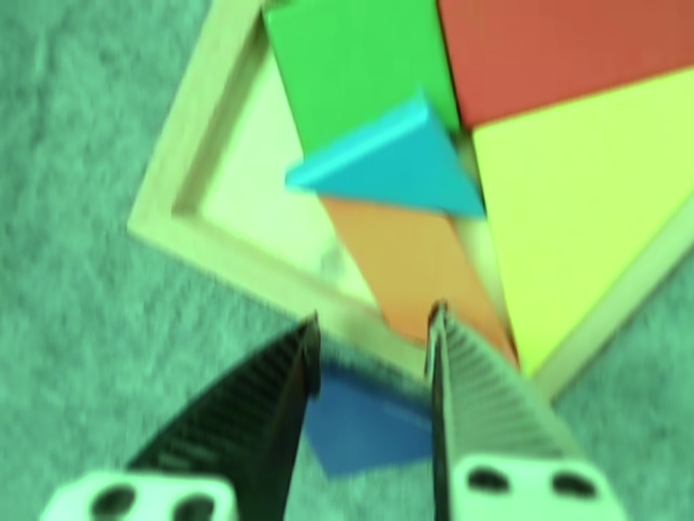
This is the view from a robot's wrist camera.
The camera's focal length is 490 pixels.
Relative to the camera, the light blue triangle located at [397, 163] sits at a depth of 0.100 meters.
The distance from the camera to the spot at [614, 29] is 0.095 meters.
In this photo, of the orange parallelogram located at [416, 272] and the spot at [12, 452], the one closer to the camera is the orange parallelogram located at [416, 272].
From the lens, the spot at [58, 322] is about 0.142 meters away.
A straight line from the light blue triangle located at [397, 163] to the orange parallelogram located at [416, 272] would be 0.030 meters long.
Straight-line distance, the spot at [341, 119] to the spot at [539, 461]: 0.074 meters.
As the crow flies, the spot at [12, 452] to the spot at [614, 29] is 0.208 meters.
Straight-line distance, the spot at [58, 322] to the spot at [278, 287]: 0.070 meters.
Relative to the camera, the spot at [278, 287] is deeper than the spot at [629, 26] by 0.029 meters.
